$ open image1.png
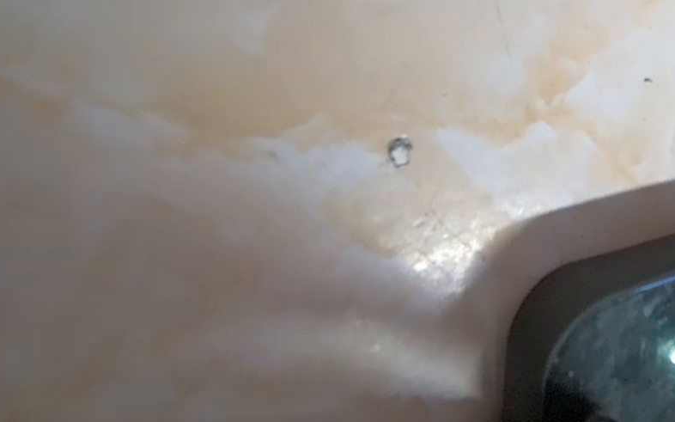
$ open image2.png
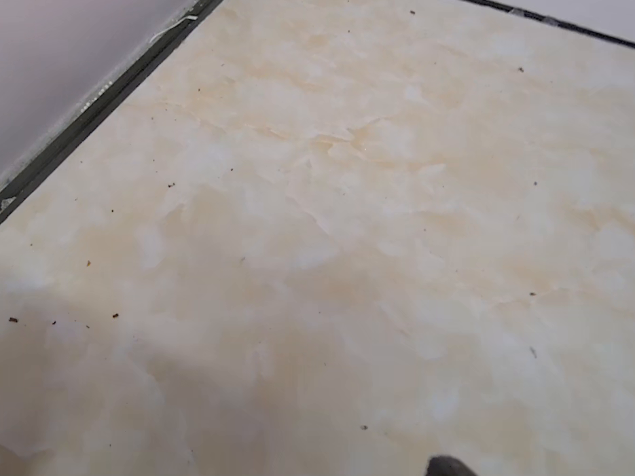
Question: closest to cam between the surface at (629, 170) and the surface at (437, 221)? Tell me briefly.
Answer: The surface at (437, 221) is in front.

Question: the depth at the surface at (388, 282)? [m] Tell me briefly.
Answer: 0.242 metres, roughly.

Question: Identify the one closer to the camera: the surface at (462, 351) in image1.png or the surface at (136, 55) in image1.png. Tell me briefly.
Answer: That would be the surface at (136, 55) in image1.png.

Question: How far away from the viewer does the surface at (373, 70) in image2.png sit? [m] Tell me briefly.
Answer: About 0.341 metres from the camera.

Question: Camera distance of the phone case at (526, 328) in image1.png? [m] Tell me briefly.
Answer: It's 0.090 metres away.

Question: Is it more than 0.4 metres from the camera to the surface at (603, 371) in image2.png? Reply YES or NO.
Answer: NO

